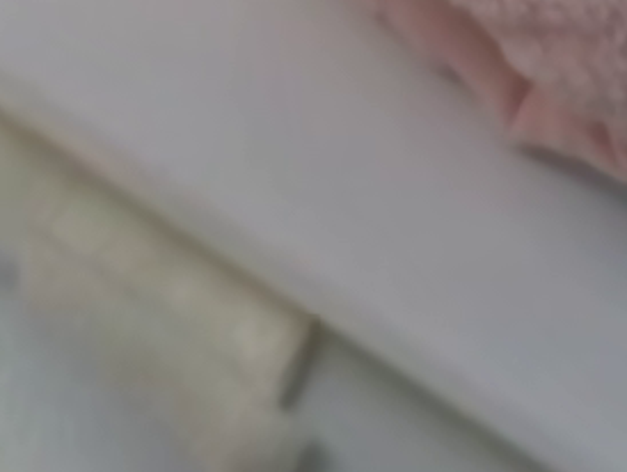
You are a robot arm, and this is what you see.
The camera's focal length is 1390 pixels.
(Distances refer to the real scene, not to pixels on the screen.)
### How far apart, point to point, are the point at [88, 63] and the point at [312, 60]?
33 millimeters

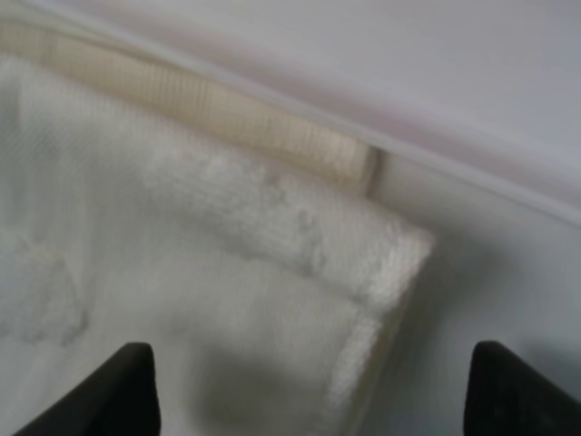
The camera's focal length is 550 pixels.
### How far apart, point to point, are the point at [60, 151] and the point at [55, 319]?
45 millimeters

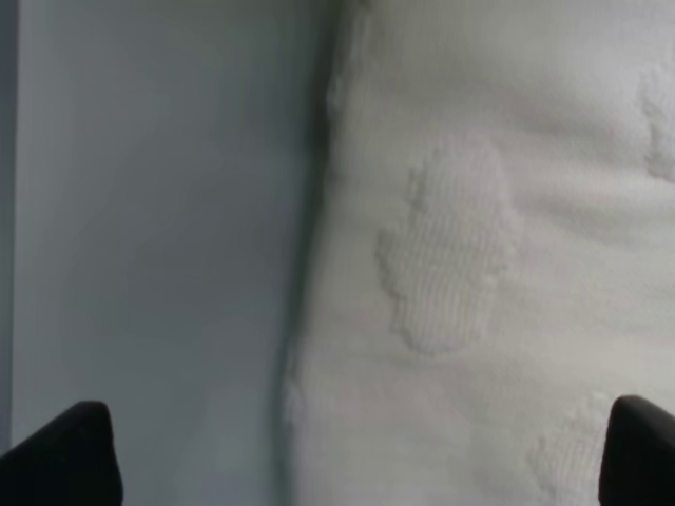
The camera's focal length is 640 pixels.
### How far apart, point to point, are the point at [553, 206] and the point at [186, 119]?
88 millimeters

